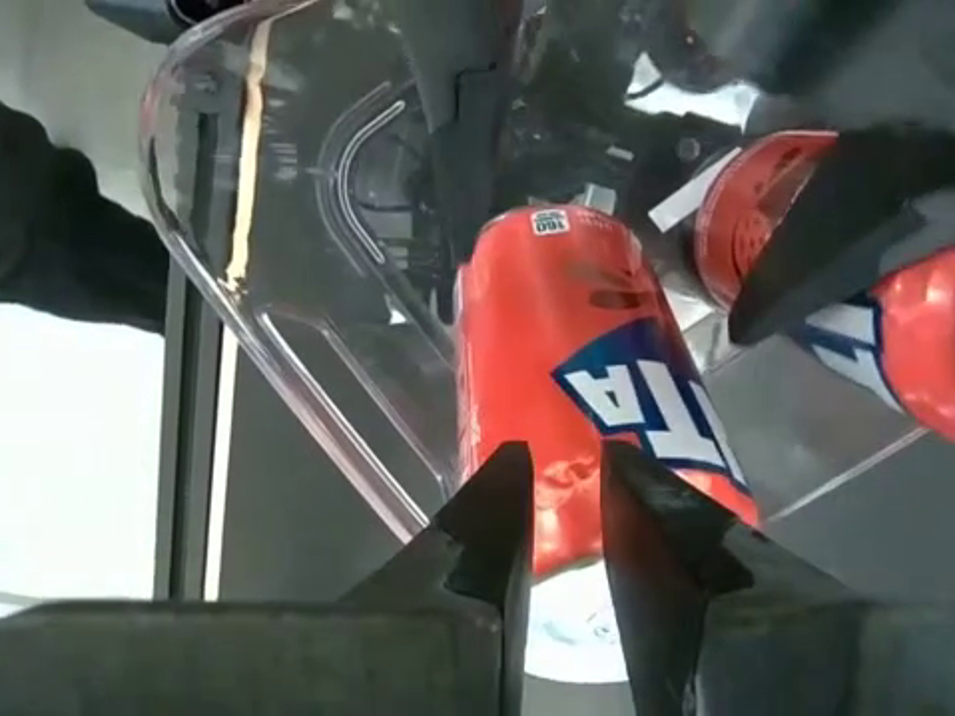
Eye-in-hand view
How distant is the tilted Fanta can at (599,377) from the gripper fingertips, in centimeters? 2.4 centimeters.
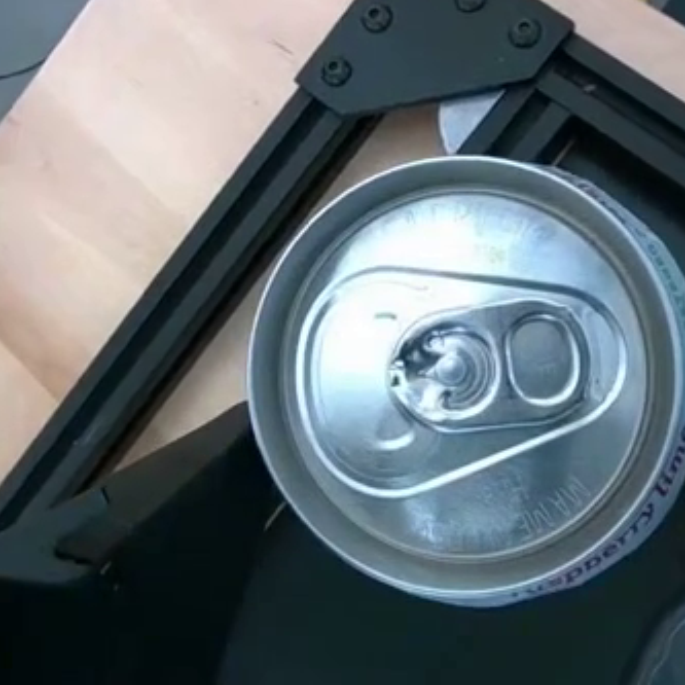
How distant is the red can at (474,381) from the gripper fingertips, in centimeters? 2.0 centimeters.
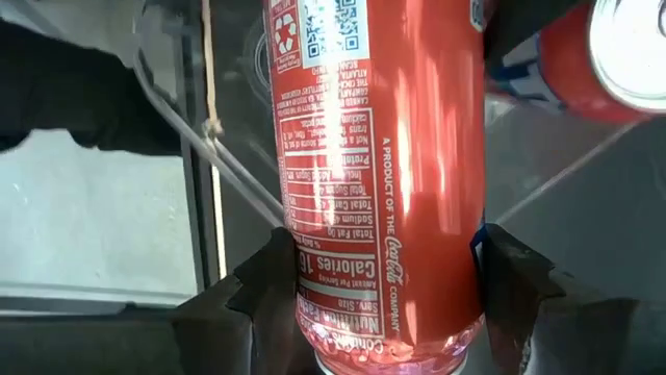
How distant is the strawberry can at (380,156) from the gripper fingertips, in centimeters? 4.3 centimeters.
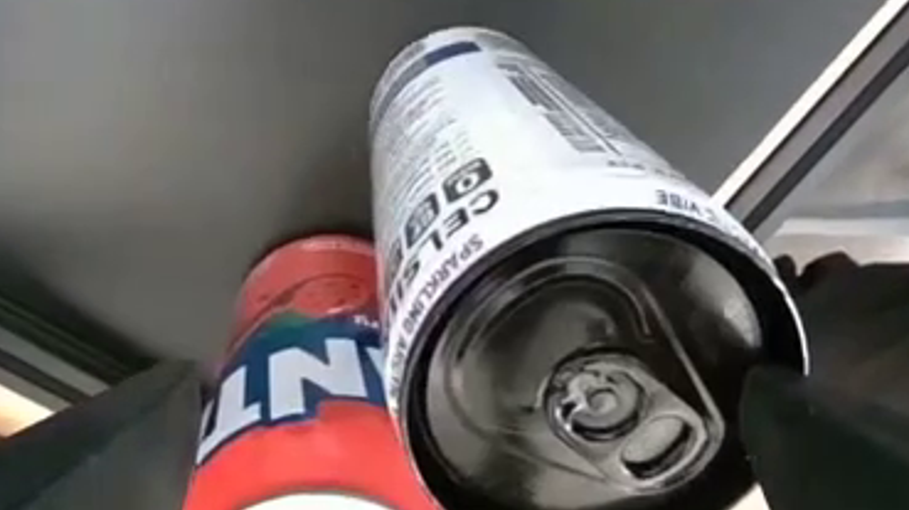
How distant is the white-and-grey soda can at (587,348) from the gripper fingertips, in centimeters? 1.7 centimeters.
